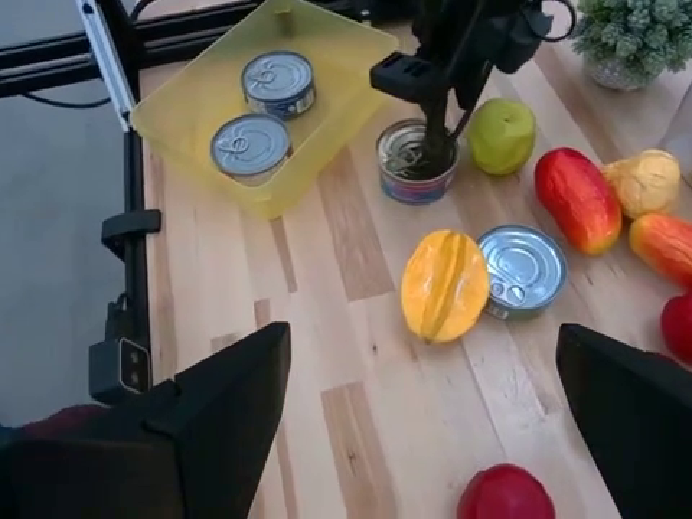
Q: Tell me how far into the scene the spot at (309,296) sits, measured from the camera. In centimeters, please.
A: Approximately 45.3 cm.
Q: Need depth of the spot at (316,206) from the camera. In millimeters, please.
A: 503 mm from the camera.
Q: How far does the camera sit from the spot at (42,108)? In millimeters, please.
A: 1894 mm, roughly.
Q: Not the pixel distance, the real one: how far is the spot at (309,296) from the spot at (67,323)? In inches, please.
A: The distance is about 49.5 in.
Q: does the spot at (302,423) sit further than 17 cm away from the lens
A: yes
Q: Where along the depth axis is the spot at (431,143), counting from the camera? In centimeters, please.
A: Estimated at 44.5 cm.
